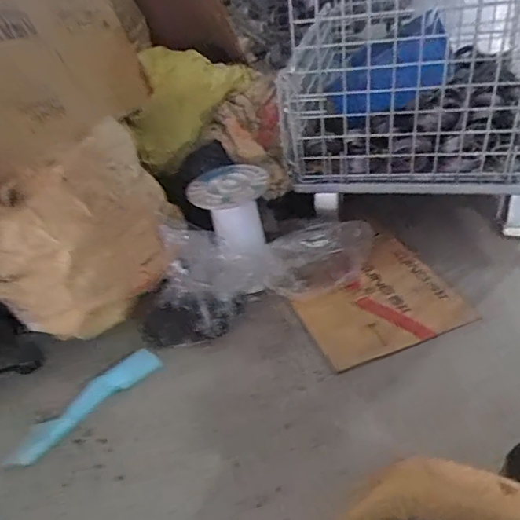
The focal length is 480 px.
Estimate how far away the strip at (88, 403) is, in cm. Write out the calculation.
Edges: (4, 465), (153, 353)
Physical size ≈ 33.1 cm
Size in pixels = √((153 - 4)² + (465 - 353)²) = 186 px
Depth = focal length · physical size / size in pixels = 480 · 33.1 / 186 = 85.4 cm
